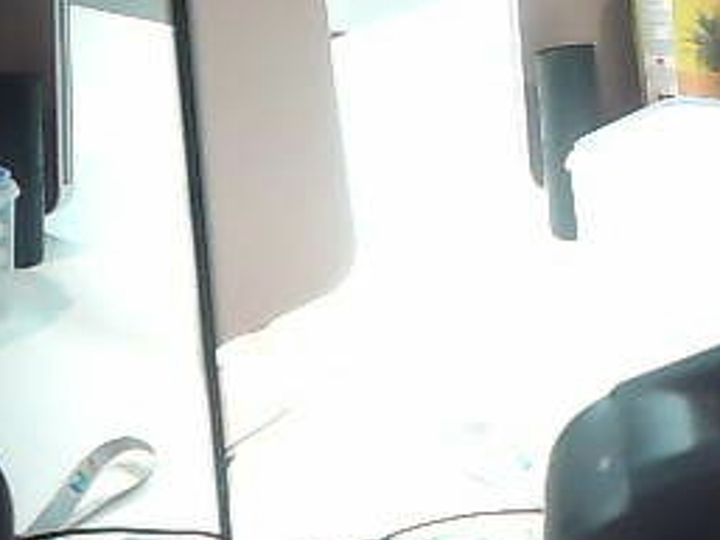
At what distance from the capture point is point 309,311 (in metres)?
1.025

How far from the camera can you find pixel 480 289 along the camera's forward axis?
3.363ft

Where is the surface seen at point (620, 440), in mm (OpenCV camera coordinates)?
(52, 34, 258)

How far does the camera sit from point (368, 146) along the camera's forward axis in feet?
4.629

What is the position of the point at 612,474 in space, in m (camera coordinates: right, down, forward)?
(0.049, 0.040, 0.252)

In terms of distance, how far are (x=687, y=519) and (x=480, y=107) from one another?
1.291 m

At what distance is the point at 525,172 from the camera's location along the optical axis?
1.188 metres

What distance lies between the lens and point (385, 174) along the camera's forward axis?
1.321 meters

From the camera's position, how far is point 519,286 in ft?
3.354

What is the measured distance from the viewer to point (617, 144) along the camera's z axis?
0.977 m

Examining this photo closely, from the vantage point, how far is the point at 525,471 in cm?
77.8

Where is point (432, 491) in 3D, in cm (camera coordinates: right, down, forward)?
(4.3, 13.2, 76.9)

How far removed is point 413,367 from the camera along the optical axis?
2.998ft

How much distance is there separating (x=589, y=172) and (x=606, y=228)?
44mm
